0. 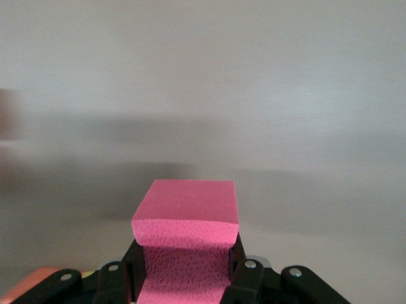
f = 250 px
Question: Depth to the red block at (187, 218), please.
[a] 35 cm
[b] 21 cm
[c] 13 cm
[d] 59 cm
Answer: [c]

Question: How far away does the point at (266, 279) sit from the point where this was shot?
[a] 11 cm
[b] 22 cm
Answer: [a]

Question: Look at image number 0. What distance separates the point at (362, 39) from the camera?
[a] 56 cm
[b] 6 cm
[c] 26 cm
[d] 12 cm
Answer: [c]

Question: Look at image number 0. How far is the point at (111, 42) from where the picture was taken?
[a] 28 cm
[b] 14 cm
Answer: [a]

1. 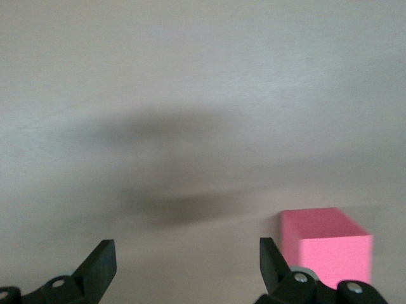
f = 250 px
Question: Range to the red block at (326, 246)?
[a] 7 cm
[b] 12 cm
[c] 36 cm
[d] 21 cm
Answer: [d]

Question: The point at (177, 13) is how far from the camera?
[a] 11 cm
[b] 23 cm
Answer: [b]

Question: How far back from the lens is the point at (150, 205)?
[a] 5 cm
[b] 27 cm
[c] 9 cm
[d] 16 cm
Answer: [b]

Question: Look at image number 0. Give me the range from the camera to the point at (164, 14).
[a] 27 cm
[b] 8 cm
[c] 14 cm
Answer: [a]

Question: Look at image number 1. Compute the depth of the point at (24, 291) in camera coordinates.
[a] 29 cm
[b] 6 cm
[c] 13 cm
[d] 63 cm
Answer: [a]

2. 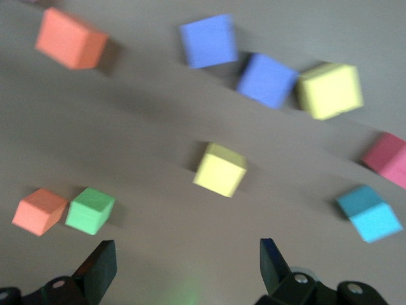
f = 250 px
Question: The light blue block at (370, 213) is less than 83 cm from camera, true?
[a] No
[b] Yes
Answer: [b]

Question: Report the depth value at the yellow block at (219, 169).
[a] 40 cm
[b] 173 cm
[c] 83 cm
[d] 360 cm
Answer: [a]

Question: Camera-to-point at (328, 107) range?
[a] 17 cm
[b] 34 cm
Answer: [b]

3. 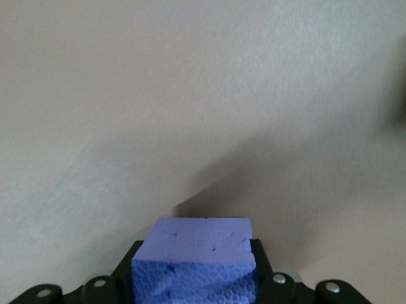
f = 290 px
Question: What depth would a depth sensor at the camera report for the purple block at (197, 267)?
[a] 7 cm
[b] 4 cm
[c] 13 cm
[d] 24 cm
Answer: [c]

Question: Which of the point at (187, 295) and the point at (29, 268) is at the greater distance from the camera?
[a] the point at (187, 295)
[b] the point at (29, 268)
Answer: [b]

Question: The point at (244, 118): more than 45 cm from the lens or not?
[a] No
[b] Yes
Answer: [a]

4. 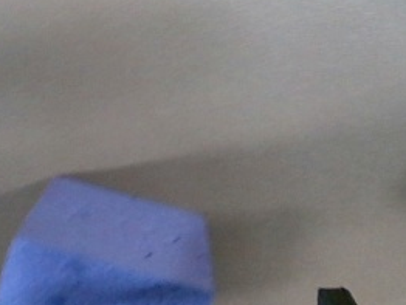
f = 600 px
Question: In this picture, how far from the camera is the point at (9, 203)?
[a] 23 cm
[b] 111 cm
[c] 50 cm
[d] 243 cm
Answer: [a]

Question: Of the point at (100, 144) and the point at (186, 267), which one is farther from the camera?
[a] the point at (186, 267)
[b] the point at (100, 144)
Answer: [b]

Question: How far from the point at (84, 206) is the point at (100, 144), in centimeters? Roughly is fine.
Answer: 3 cm

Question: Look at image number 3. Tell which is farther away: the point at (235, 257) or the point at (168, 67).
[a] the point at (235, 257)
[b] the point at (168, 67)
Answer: [b]

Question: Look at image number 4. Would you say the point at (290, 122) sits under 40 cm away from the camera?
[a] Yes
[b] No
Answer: [a]

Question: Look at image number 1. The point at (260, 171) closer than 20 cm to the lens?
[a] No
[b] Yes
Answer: [a]

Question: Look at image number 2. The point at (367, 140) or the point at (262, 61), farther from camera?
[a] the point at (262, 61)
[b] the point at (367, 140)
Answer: [b]

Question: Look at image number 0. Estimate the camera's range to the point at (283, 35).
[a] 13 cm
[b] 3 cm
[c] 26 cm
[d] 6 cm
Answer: [c]

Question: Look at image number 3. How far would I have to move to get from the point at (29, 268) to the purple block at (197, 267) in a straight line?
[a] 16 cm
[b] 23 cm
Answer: [a]

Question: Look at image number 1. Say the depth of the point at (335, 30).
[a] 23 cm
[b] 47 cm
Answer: [a]

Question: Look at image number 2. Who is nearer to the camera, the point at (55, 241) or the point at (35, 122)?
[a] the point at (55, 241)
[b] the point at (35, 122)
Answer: [b]

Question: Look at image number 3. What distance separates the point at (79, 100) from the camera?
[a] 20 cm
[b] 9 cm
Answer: [a]

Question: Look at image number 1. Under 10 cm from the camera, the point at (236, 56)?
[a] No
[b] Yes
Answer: [a]

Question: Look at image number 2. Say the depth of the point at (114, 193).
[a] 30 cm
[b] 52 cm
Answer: [b]

